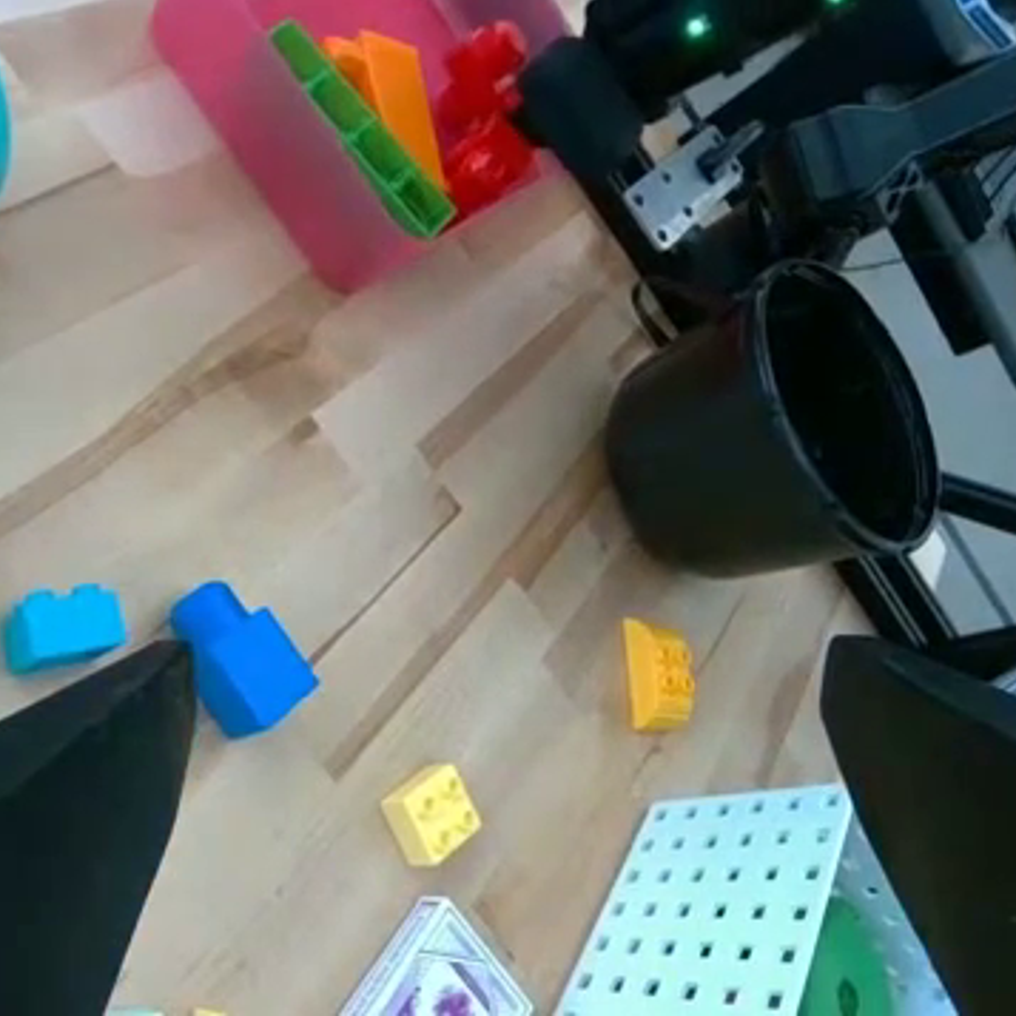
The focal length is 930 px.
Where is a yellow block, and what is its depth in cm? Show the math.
Location: (431, 812)
Endpoints: (411, 777), (451, 849)
Span in the image = √((451 − 411)² + (849 − 777)²) = 82 px
Real span ≈ 3.5 cm
Depth = focal length × real span / span in the image = 930 × 3.5 / 82 = 39.7 cm
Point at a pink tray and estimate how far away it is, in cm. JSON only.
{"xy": [271, 109], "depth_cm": 43.1}
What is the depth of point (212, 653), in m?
0.346
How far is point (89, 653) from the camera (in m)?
0.318
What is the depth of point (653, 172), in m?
0.676
